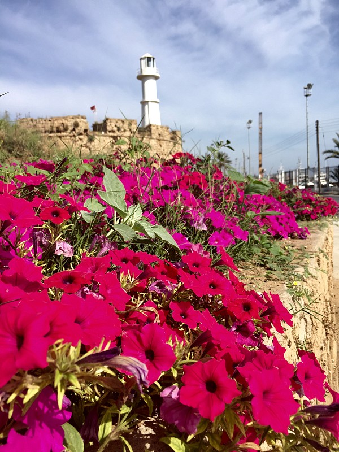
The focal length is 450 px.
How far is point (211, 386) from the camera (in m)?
0.486
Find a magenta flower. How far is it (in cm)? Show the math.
Pixel: (272, 400)
Edge pixels: (261, 370), (285, 434)
Apparent size = √((285 − 261)² + (434 − 370)²) = 68 px
True size ≈ 7.2 cm
Depth = focal length × true size ÷ apparent size = 450 × 7.2 ÷ 68 = 47.6 cm
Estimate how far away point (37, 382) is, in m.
0.418
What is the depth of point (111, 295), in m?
0.566
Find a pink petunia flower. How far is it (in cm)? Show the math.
Pixel: (208, 387)
Edge pixels: (194, 364), (222, 412)
Apparent size = √((222 − 194)² + (412 − 364)²) = 56 px
True size ≈ 5.9 cm
Depth = focal length × true size ÷ apparent size = 450 × 5.9 ÷ 56 = 47.4 cm
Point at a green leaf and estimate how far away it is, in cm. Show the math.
Pixel: (113, 192)
Edge pixels: (105, 167), (123, 217)
Apparent size = √((123 − 105)² + (217 − 167)²) = 53 px
True size ≈ 9.4 cm
Depth = focal length × true size ÷ apparent size = 450 × 9.4 ÷ 53 = 79.8 cm
